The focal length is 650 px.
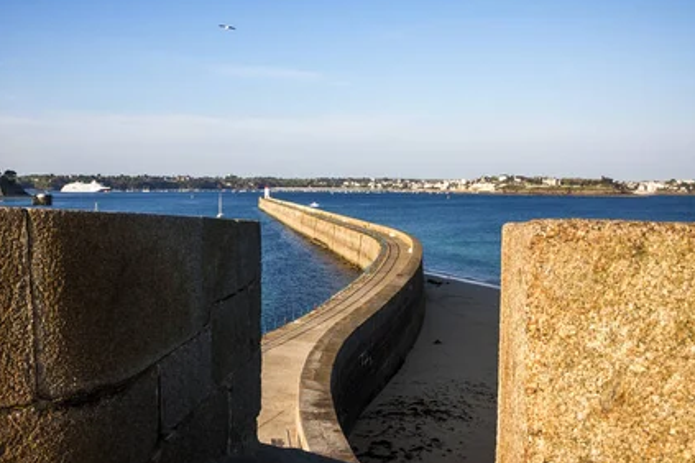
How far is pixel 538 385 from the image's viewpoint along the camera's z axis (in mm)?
1395

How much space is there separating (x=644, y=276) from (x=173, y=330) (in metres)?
1.80

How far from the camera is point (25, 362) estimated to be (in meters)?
1.79

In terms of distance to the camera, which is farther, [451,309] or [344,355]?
[451,309]

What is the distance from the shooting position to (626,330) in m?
1.31

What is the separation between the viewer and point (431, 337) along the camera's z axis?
708 inches

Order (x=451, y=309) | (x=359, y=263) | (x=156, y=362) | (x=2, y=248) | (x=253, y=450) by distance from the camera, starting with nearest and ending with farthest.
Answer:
(x=2, y=248) < (x=156, y=362) < (x=253, y=450) < (x=451, y=309) < (x=359, y=263)

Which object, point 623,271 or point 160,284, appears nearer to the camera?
point 623,271

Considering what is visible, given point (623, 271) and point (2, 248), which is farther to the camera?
point (2, 248)

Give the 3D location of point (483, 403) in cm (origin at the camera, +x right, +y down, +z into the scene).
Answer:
(247, 313, 1194)

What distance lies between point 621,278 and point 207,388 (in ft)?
7.10

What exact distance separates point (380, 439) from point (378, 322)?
297 cm

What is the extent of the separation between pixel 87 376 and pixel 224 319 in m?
1.26

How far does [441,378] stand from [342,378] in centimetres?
471

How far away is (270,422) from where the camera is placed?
693 centimetres

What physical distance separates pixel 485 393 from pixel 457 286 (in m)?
16.4

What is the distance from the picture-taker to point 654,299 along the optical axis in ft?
4.24

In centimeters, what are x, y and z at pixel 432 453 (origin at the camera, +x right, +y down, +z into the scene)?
(121, 318, 930)

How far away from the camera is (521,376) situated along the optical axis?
1.43m

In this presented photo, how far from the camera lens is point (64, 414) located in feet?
6.27

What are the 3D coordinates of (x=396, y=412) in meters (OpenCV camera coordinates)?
(0.84, 3.14, 11.25)

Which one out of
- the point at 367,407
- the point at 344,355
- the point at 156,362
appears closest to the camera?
the point at 156,362

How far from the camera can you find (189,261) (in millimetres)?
2690
